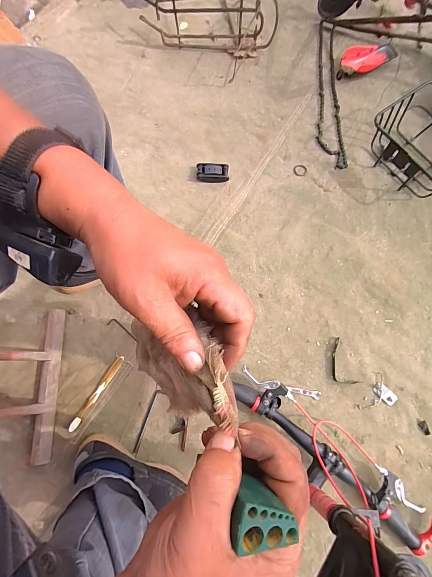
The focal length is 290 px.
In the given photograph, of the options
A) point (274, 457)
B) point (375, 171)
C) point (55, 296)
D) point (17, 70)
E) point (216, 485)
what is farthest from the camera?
point (375, 171)

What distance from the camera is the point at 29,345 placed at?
0.671m

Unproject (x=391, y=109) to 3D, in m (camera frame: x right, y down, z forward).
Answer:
(0.435, -0.442, 0.720)

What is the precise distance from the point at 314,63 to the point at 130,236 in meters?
0.966

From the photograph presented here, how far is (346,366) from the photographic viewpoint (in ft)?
2.240

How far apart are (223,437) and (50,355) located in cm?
60.8

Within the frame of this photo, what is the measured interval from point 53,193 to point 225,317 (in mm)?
141

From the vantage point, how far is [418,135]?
794mm

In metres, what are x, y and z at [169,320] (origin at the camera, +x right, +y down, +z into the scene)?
(-0.030, 0.021, 0.189)

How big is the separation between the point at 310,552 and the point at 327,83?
1155mm

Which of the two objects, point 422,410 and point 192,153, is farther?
point 192,153

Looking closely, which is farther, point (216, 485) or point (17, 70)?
point (17, 70)

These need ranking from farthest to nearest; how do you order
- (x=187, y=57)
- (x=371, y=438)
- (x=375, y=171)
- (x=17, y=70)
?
(x=187, y=57) → (x=375, y=171) → (x=371, y=438) → (x=17, y=70)

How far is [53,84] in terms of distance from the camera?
26.5 cm

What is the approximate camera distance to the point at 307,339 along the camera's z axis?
2.289 ft

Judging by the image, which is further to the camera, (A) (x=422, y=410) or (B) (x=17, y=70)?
(A) (x=422, y=410)

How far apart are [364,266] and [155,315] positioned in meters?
0.691

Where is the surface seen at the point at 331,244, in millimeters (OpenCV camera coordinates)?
(297, -113, 746)

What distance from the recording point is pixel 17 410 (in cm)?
58.3

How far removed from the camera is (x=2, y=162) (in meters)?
0.194

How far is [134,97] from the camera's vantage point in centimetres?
84.5

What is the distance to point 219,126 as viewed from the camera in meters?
0.819

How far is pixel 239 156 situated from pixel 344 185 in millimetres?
292
